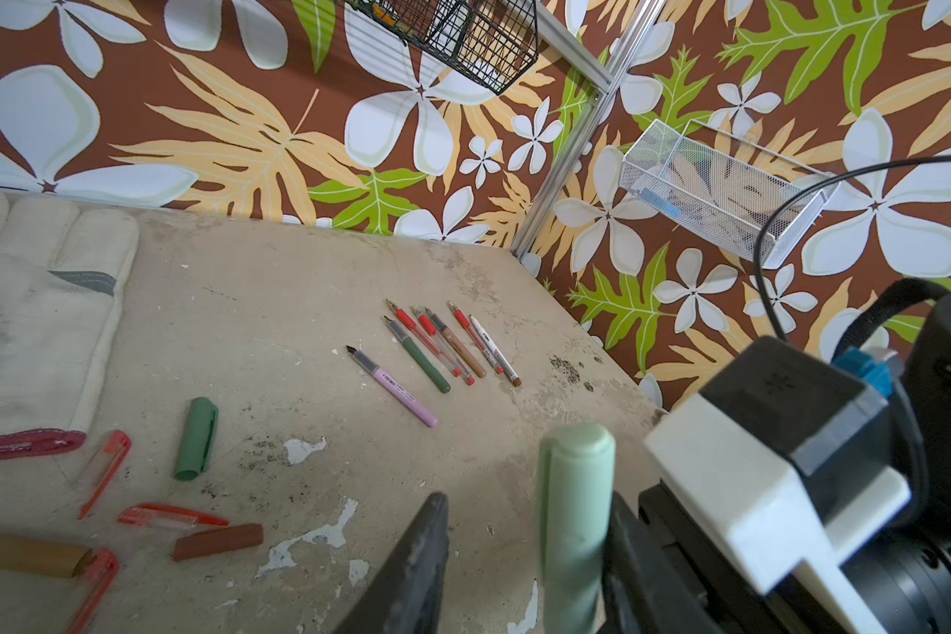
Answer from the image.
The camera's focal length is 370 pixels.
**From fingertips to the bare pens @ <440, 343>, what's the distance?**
The bare pens @ <440, 343> are 39.4 cm away.

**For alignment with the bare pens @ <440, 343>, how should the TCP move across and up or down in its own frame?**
Move 10.7 cm left and 16.6 cm down.

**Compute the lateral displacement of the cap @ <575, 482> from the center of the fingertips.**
Looks like 1.0 cm right.

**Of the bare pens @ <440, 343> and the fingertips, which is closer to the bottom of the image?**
The fingertips are closer to the bottom edge than the bare pens @ <440, 343>.

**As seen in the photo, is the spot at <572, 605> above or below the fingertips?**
The spot at <572, 605> appears below the fingertips in the photo.

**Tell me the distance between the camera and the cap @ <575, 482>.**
About 7.6 cm.

